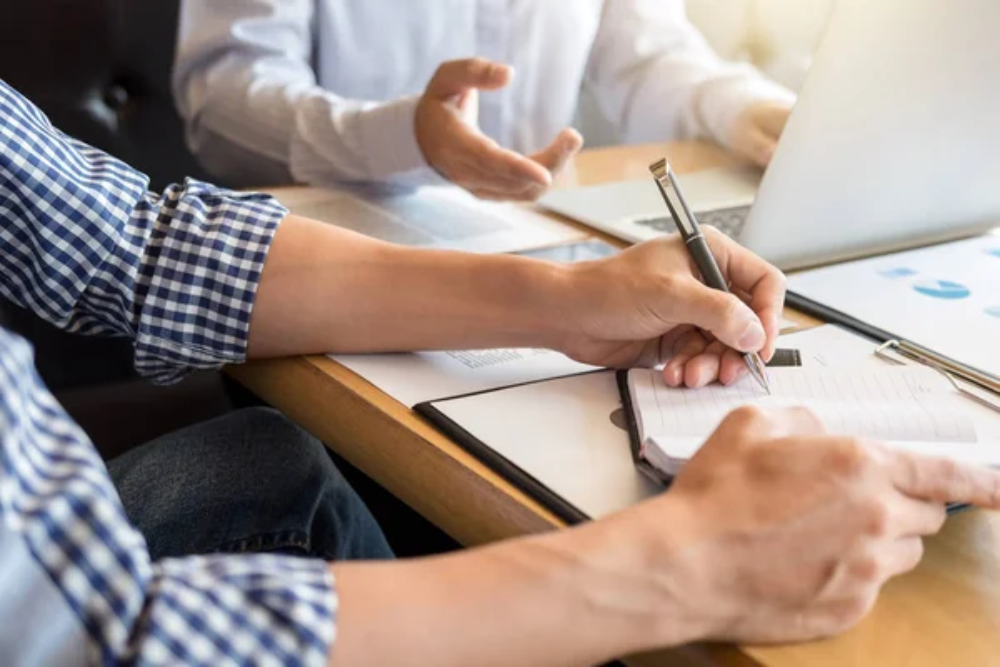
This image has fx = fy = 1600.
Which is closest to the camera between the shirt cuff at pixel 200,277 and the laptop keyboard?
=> The shirt cuff.
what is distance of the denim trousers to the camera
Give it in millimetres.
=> 919 millimetres.
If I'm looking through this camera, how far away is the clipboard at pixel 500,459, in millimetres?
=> 757 millimetres.
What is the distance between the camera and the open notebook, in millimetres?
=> 807 millimetres.
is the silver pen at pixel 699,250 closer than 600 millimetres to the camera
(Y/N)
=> N.
